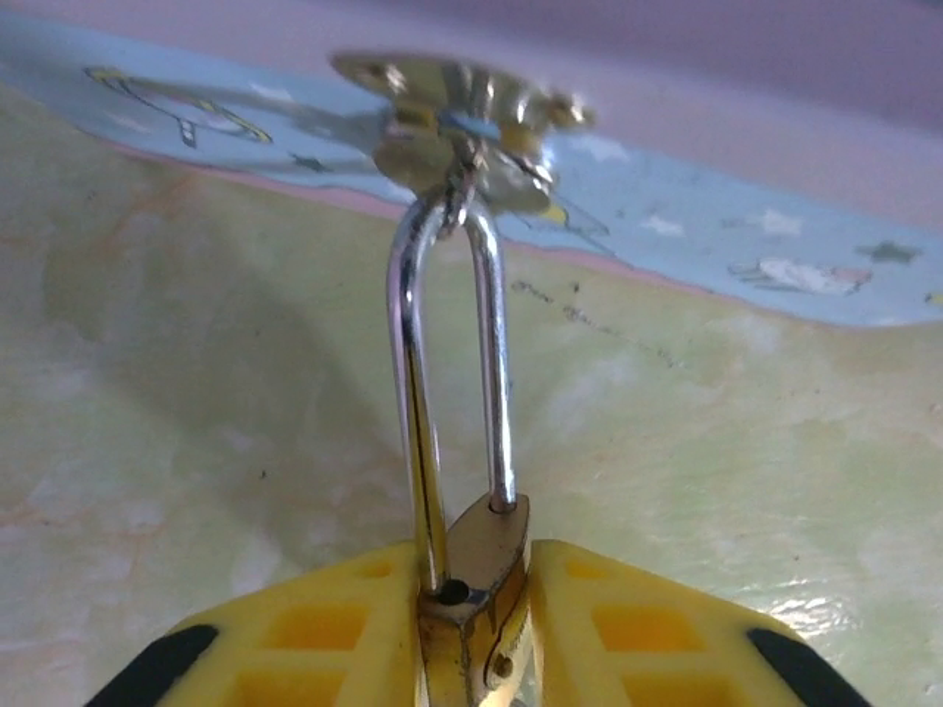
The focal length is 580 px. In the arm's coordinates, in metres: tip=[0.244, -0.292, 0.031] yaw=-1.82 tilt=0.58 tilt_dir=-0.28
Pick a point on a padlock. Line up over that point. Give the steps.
Padlock: at (484, 548)
Spot straight below the gripper: (478, 534)
Offset right in the picture ≈ 0.001 m
Offset up in the picture ≈ 0.000 m
Picture right, in the arm's axes = (cos(yaw), sin(yaw)) = (cos(-1.82), sin(-1.82)) = (-0.247, -0.969)
Picture up, in the arm's axes = (-sin(yaw), cos(yaw)) = (0.969, -0.247)
Move = offset right * picture right + offset up * picture up = 0.001 * (-0.247, -0.969) + 0.000 * (0.969, -0.247) = (0.000, -0.001) m
Goal = tip + move = (0.244, -0.292) + (0.000, -0.001) = (0.244, -0.293) m
Distance to move = sqrt(0.000^2 + (-0.001)^2) = 0.001 m
Lined up before the move (within 0.02 m)? 0.001 < 0.02, so yes
